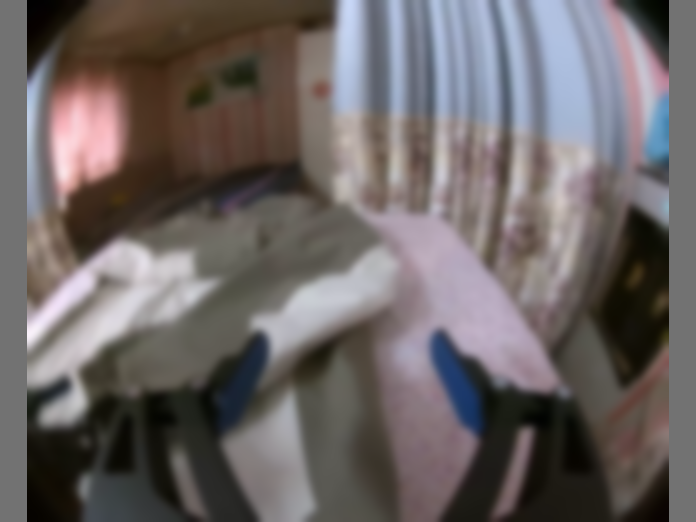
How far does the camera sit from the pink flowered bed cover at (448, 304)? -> roughly 0.279 m
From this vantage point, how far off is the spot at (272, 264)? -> roughly 0.282 m
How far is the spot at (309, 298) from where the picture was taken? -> roughly 0.225 m
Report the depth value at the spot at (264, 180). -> roughly 2.011 m
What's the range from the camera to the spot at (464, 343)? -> roughly 0.223 m
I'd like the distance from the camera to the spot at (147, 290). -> roughly 0.295 m
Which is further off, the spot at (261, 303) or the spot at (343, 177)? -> the spot at (343, 177)
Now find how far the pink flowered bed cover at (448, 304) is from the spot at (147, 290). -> roughly 0.442 m
